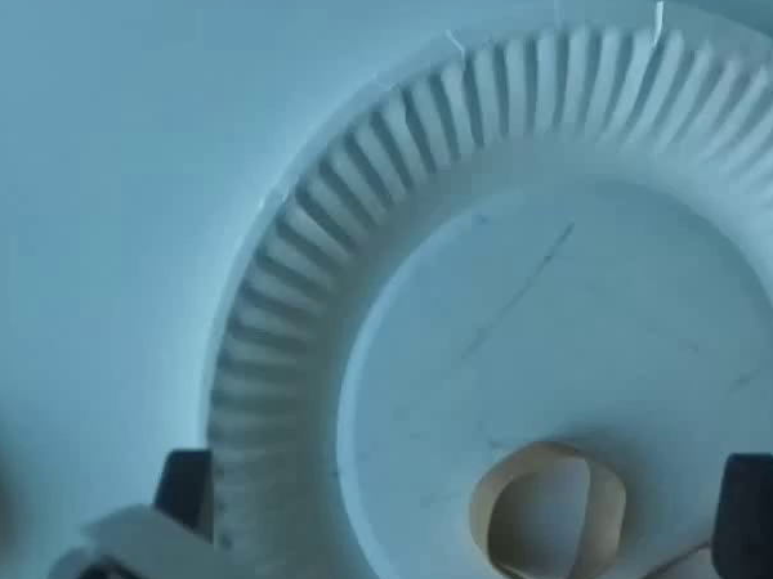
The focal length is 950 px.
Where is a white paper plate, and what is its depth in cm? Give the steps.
Location: (586, 254)
Edge pixels: (400, 69), (668, 556)
Apparent size = √((668 - 400)² + (556 - 69)²) = 556 px
True size ≈ 16.1 cm
Distance = focal length · true size / apparent size = 950 · 16.1 / 556 = 27.5 cm
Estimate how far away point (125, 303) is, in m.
0.24
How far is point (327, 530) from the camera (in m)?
0.26
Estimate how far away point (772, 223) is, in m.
0.28
